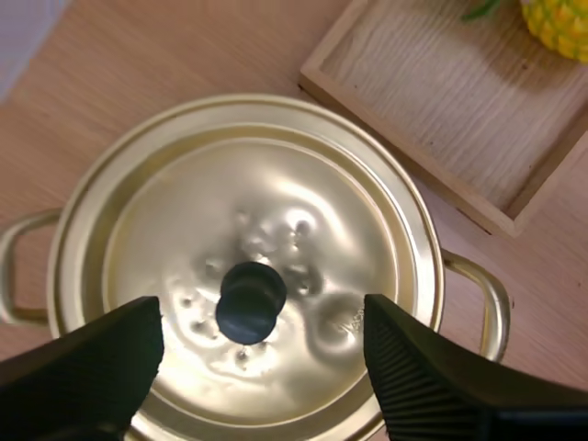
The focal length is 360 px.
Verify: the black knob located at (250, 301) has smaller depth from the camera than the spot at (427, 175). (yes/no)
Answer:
Yes
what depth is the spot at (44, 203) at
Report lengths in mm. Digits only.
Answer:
232
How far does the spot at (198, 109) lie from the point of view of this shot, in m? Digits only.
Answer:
0.150
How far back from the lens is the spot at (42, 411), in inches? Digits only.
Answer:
2.6
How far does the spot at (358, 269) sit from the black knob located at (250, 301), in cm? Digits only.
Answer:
5.5
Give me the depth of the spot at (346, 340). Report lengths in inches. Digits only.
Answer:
6.4
